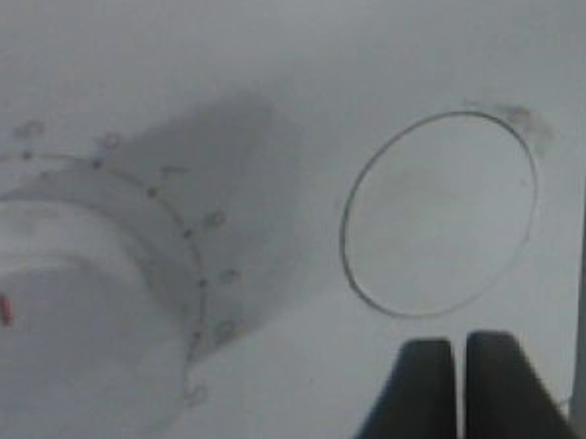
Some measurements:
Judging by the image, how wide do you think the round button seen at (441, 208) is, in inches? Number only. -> 1.4
